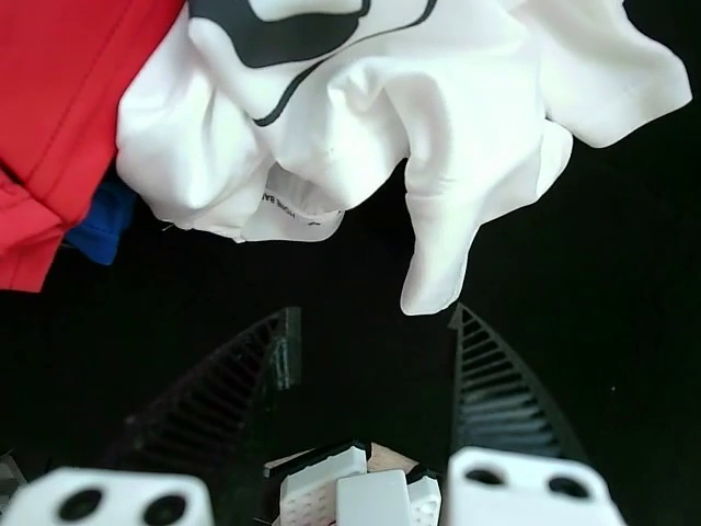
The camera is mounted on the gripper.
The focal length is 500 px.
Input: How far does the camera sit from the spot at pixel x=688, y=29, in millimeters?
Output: It's about 206 mm away.
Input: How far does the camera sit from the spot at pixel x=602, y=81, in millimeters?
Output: It's about 202 mm away.
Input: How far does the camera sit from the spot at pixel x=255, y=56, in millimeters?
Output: It's about 144 mm away.
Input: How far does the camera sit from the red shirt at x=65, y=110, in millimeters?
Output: It's about 139 mm away.
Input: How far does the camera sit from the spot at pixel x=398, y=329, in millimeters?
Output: It's about 268 mm away.
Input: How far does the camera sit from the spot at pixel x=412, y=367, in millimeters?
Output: It's about 278 mm away.
